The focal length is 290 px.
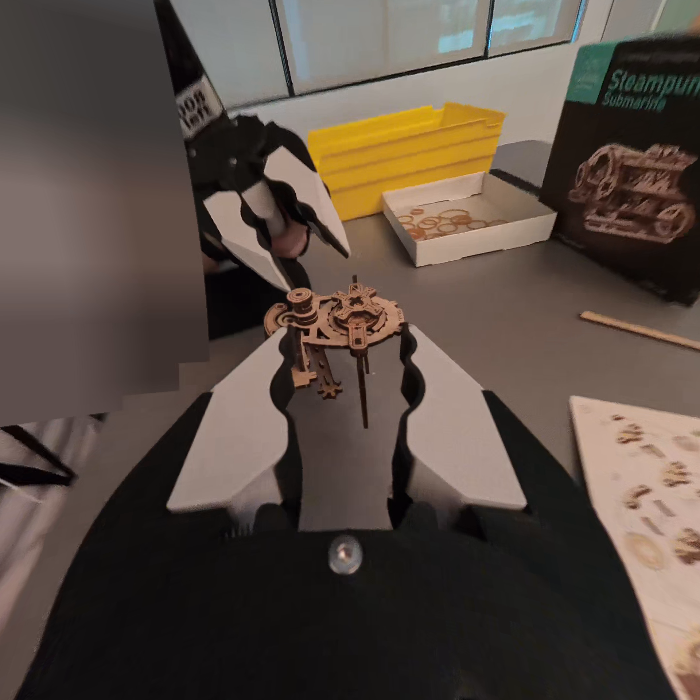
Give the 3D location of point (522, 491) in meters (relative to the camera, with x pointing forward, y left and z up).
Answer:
(0.064, -0.037, -0.031)

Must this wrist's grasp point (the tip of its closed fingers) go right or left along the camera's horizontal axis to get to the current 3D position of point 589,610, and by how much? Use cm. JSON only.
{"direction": "right", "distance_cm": 4.0}

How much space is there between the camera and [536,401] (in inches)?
8.48

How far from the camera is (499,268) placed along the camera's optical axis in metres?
0.338

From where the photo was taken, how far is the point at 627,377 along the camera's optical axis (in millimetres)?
217

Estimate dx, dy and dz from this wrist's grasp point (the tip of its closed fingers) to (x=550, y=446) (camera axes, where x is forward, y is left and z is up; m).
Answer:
(0.038, -0.132, -0.076)

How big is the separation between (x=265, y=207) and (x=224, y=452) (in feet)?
0.727

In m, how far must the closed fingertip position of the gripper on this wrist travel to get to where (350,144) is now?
0.576

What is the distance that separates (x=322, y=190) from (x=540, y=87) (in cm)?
341.8

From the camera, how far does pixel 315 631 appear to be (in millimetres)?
42

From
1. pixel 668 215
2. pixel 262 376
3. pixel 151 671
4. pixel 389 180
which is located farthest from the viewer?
pixel 389 180

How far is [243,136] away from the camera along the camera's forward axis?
8.66 inches

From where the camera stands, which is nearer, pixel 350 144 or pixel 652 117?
pixel 652 117

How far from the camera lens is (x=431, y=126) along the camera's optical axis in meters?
0.585

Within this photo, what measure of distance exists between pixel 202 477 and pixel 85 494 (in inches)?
9.31

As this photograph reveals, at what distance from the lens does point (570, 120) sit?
0.981ft

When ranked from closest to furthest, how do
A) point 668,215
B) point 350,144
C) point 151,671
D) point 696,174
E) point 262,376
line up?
point 151,671 < point 262,376 < point 696,174 < point 668,215 < point 350,144

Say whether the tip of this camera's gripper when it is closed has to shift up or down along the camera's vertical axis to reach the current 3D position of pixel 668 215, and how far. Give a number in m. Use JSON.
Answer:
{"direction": "up", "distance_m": 0.098}

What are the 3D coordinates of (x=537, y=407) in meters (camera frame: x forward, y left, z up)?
(0.212, -0.135, -0.041)

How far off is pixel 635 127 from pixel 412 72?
109.96 inches

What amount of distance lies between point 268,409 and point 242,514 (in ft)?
0.091

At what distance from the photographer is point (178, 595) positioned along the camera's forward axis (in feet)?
0.149

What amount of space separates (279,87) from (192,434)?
2931 millimetres

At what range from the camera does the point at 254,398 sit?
8.9 cm

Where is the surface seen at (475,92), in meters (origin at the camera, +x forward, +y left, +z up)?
(2.363, -1.010, 2.072)

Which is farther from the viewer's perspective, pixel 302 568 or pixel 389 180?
pixel 389 180

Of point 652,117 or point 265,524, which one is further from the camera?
point 652,117
